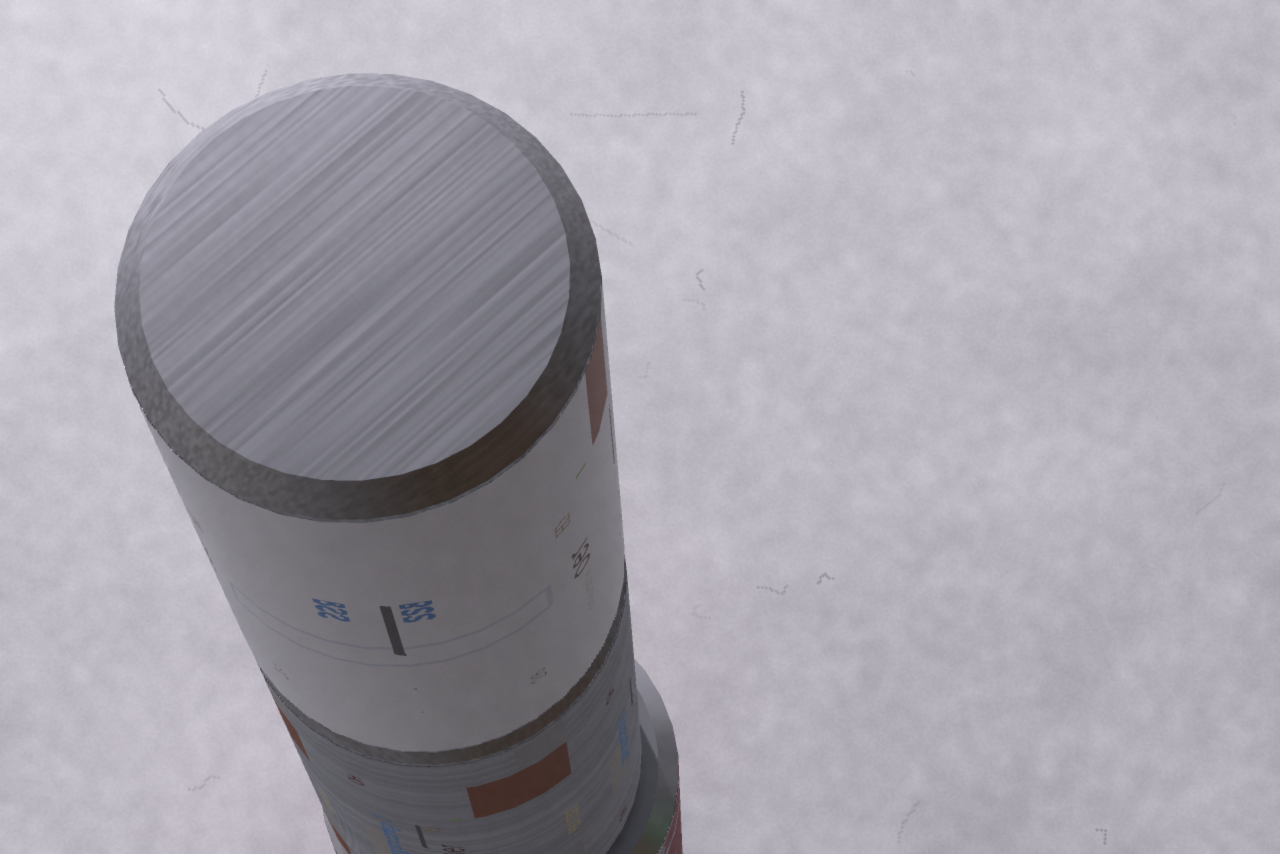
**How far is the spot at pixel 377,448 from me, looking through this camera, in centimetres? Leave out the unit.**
42.3

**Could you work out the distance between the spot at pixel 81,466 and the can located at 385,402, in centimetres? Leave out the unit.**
39.2

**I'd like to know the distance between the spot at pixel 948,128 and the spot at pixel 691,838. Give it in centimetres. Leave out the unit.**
19.9

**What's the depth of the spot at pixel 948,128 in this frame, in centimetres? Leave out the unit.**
83.1

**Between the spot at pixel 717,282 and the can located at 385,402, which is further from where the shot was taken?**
spot at pixel 717,282

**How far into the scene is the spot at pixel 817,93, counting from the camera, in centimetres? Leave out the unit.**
83.6

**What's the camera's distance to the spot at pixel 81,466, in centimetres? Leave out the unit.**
80.3

